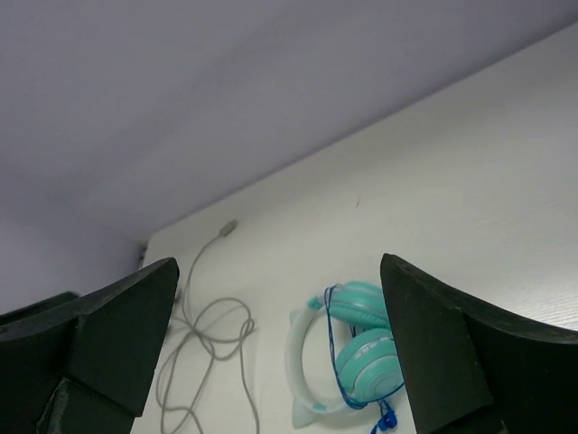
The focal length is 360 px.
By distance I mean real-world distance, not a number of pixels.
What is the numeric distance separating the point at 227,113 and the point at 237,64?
110mm

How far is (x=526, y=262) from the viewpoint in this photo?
0.43m

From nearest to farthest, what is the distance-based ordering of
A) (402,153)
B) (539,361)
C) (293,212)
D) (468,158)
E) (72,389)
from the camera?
(539,361), (72,389), (468,158), (402,153), (293,212)

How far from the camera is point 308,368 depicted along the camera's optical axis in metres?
0.53

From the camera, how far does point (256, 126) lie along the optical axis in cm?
75.5

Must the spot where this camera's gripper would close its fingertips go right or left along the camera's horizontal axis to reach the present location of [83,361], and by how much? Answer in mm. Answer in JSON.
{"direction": "left", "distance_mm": 44}

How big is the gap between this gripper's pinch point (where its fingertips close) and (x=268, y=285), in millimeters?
526

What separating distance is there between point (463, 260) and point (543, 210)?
0.12m

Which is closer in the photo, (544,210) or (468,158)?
(544,210)

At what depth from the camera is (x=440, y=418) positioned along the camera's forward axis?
0.305 ft

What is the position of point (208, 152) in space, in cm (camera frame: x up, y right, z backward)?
(15.3, -18.7, -81.0)

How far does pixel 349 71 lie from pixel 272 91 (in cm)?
15.2

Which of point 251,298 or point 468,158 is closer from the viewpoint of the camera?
point 468,158

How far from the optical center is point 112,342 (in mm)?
96

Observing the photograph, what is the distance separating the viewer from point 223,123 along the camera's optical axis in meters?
0.75

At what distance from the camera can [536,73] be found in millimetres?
571

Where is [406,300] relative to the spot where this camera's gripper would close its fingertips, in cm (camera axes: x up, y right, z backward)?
(-0.8, 4.4, 2.9)

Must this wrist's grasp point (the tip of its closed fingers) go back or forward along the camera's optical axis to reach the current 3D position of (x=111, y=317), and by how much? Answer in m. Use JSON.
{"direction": "back", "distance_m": 0.053}

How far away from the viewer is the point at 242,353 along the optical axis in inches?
24.23

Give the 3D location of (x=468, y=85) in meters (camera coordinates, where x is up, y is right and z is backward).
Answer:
(0.243, 0.322, -0.641)

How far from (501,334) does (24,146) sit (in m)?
0.99

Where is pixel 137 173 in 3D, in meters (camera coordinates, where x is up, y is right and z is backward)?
(0.113, -0.371, -0.861)

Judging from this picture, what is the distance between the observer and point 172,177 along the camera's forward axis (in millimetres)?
872

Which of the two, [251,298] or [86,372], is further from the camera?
[251,298]

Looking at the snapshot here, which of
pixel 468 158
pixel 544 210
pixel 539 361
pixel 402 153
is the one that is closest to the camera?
pixel 539 361

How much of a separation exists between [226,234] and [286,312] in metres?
0.29

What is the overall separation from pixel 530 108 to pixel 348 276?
38.2cm
